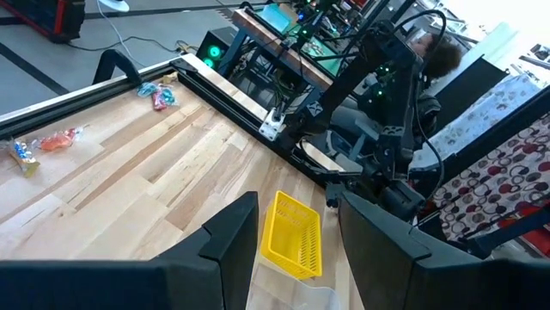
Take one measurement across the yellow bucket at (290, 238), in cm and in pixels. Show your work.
Real size ≈ 15.7 cm
Edges: (291, 197), (291, 275)
Apparent size = 275 - 197 = 78 px
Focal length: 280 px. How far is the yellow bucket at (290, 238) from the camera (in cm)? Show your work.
Distance = focal length * real size / apparent size = 280 * 15.7 / 78 = 56.4 cm
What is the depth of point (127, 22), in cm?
249.3
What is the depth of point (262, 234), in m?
0.546
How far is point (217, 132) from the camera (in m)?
0.695
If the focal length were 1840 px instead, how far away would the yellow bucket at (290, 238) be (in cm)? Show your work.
Distance = focal length * real size / apparent size = 1840 * 15.7 / 78 = 370.4 cm
